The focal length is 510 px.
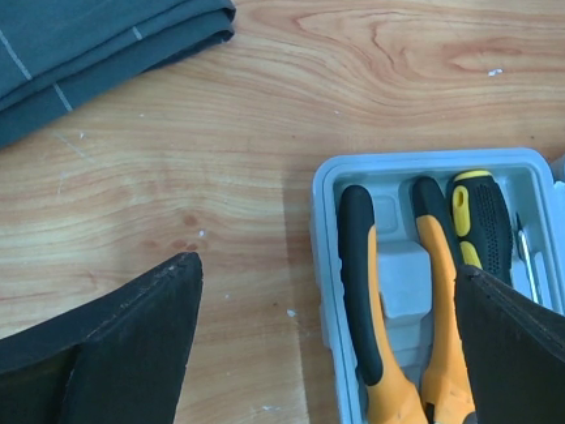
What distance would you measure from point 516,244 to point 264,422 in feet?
0.46

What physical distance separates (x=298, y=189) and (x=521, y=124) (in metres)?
0.13

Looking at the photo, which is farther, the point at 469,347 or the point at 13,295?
the point at 13,295

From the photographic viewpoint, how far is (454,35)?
0.866 feet

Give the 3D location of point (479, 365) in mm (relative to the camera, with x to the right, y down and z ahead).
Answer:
(48, 37, 119)

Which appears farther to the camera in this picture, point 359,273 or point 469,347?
point 359,273

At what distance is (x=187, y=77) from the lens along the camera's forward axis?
0.23m

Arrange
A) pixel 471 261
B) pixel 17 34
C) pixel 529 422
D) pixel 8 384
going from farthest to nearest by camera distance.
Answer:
1. pixel 471 261
2. pixel 17 34
3. pixel 529 422
4. pixel 8 384

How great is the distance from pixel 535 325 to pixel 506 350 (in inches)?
0.44

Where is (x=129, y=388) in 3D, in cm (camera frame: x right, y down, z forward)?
(-3.0, 3.4, 10.2)

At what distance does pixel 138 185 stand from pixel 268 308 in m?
0.07

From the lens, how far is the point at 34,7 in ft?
0.64

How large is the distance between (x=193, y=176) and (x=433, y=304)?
117mm

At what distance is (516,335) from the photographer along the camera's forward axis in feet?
0.31

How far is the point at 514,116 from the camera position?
10.35 inches

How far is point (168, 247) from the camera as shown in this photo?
21.5cm

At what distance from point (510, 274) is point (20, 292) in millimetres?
204

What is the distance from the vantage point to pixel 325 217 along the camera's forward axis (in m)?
0.21

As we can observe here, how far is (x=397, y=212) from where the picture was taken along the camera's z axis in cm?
22.8

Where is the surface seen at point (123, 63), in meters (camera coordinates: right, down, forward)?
(-0.061, -0.057, 0.202)

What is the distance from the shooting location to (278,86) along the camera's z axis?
0.24 m

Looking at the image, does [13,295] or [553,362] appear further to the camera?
[13,295]

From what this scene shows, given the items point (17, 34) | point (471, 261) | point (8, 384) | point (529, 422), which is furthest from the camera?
point (471, 261)
